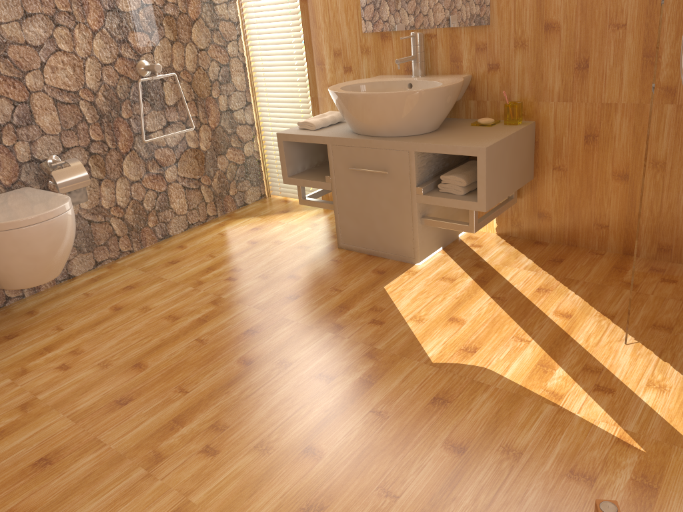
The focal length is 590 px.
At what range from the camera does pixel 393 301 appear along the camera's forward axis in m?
2.42

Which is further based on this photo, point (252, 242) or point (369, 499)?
point (252, 242)

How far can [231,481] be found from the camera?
5.16ft

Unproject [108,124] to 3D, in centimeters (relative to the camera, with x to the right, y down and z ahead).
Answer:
(-116, -66, 294)

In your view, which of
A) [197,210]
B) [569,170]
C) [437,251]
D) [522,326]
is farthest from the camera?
[197,210]

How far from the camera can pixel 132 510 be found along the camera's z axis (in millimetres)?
1515

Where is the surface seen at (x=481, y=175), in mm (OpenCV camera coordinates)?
(557, -322, 2347)

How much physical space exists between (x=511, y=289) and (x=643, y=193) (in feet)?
2.57

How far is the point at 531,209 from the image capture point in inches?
111

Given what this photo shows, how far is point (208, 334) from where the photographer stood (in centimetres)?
232

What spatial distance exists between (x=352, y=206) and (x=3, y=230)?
1.46 meters

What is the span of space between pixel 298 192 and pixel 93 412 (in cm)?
154

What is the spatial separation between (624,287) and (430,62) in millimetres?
1364

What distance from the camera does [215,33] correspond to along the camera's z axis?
335 centimetres

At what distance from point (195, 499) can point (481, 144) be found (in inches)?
64.7

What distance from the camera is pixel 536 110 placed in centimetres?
262

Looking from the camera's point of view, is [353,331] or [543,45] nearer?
[353,331]

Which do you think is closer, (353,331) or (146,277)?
(353,331)

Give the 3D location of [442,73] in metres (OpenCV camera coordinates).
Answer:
(0.48, -0.87, 2.83)

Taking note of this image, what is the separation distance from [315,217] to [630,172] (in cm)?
169

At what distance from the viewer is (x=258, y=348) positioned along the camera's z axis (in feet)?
7.16

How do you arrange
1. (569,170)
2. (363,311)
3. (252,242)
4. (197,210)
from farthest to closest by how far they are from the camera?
1. (197,210)
2. (252,242)
3. (569,170)
4. (363,311)

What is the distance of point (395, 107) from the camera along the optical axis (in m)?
2.50
